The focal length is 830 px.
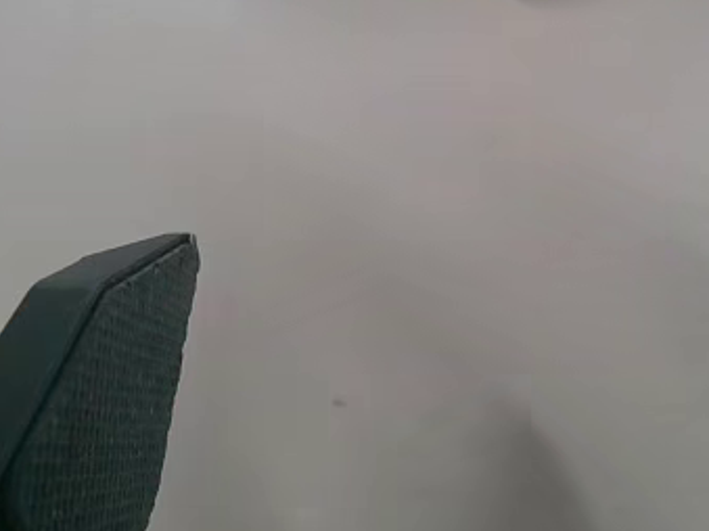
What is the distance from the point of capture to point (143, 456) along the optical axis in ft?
0.28

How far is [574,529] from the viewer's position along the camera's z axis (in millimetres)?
118

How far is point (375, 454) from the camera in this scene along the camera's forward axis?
126mm

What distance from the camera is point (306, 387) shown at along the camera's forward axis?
0.430 ft

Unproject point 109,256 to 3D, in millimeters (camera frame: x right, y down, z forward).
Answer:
(-27, -1, 91)

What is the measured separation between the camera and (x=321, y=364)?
5.28 inches

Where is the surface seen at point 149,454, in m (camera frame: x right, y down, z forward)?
(-0.021, 0.019, 0.086)

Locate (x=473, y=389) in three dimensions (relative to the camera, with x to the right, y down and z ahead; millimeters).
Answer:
(19, 20, 134)

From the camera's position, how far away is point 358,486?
12.2cm

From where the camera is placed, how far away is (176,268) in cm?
9.7

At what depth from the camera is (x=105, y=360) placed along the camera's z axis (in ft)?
0.25

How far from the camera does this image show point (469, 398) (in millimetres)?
133
